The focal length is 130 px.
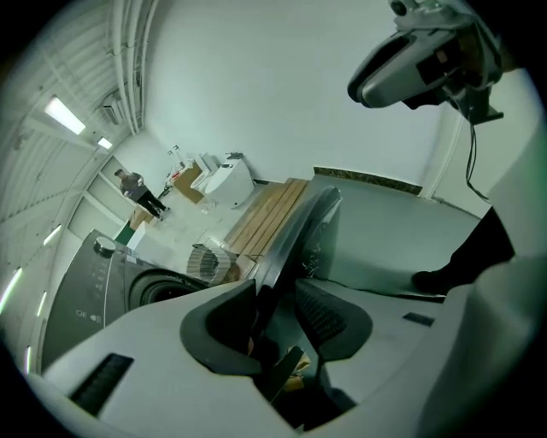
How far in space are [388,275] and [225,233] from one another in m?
2.103

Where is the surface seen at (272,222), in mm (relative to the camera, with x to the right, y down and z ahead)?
(-15, 62, 1590)

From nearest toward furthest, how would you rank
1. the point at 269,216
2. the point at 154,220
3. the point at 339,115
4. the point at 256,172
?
the point at 339,115 < the point at 269,216 < the point at 256,172 < the point at 154,220

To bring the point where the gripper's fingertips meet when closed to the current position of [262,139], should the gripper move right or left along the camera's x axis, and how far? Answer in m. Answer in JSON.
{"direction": "left", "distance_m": 0.151}

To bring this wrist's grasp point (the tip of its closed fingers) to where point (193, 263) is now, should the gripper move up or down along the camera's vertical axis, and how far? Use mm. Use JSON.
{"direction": "down", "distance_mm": 465}

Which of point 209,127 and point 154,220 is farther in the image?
point 154,220

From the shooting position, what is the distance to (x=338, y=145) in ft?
3.762

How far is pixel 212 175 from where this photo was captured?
8.372 ft

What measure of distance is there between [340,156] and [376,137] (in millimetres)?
421

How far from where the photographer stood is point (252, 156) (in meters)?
1.990

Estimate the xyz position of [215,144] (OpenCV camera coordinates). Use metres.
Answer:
(-1.096, -1.404, 2.158)

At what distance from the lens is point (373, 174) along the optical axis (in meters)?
1.144

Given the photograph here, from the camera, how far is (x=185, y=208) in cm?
315.7

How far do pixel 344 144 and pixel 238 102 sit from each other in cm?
132.5

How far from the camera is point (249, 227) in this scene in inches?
68.40

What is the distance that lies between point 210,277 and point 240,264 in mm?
556

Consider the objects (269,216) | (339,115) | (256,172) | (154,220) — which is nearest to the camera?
(339,115)

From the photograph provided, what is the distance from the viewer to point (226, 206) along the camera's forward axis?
7.456 ft

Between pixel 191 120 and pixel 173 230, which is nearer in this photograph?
pixel 191 120

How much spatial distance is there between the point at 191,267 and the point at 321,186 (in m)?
1.785

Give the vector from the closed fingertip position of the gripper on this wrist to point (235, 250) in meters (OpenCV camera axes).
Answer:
(-0.487, 0.356, 1.463)

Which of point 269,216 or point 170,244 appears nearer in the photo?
point 269,216

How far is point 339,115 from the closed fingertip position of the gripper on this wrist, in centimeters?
137.8

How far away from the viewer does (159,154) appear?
418.3 centimetres

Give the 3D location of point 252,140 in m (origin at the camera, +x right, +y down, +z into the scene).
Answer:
(-0.302, -1.115, 1.702)

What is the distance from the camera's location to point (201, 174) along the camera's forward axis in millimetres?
2768

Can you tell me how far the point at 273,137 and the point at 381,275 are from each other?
5.885ft
